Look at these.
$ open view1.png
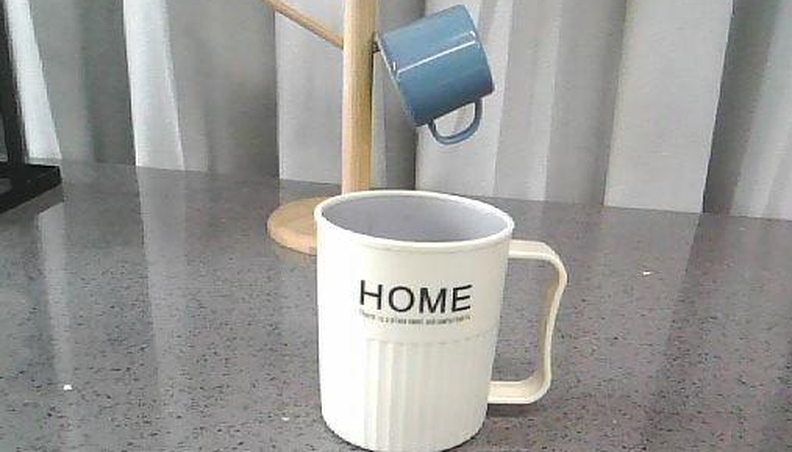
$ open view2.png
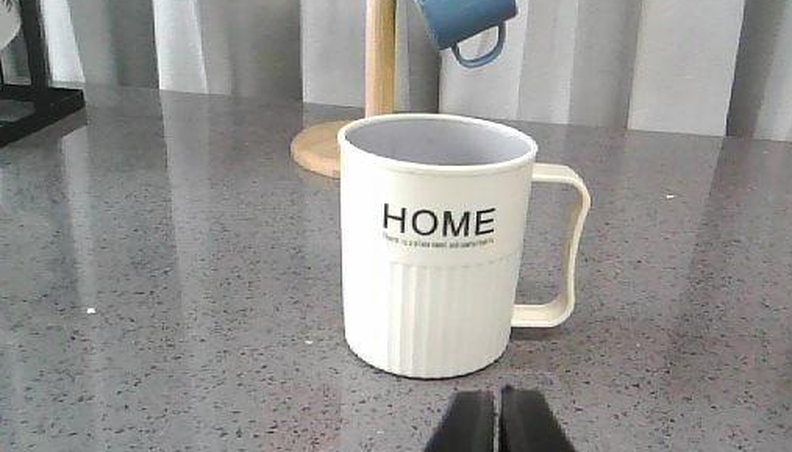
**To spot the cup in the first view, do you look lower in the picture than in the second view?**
Yes.

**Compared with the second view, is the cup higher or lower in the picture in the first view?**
Lower.

